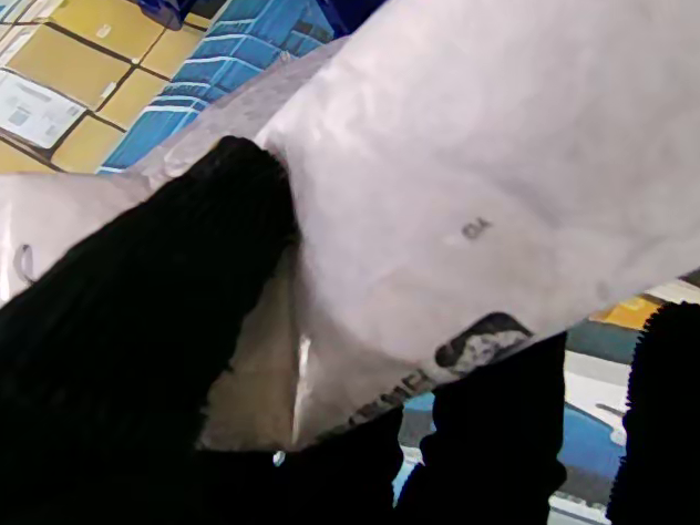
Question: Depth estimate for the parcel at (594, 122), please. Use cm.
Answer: I'd say 7.7 centimetres.

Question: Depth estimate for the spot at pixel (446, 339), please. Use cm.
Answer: I'd say 9.5 centimetres.

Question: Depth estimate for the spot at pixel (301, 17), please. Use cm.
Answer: I'd say 37.7 centimetres.

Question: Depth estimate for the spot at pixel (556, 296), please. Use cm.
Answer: I'd say 8.8 centimetres.

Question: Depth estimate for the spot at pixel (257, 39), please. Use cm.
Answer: I'd say 38.4 centimetres.

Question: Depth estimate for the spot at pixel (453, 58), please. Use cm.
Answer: I'd say 8.0 centimetres.

